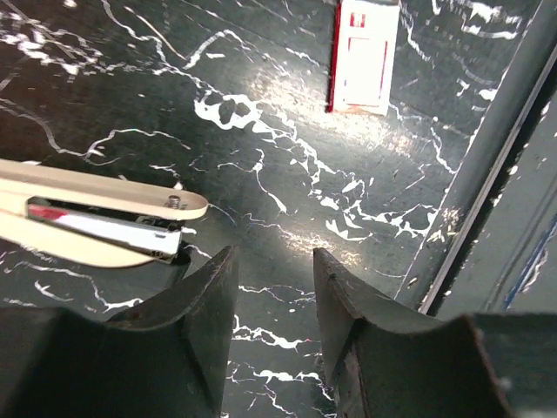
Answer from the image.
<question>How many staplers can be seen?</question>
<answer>There is one stapler in view.</answer>
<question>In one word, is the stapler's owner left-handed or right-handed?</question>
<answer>Unknown</answer>
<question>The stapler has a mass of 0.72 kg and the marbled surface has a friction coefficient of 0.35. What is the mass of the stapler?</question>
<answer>The stapler's mass is 0.72 kg.</answer>
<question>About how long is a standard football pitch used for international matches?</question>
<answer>An international football pitch is about 100 to 110 metres long.</answer>
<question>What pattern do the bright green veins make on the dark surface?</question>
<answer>The veins on the dark surface are white, not bright green, and they make a marble-like pattern.</answer>
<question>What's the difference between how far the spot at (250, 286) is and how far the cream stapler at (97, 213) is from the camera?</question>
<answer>About 57 mm.</answer>
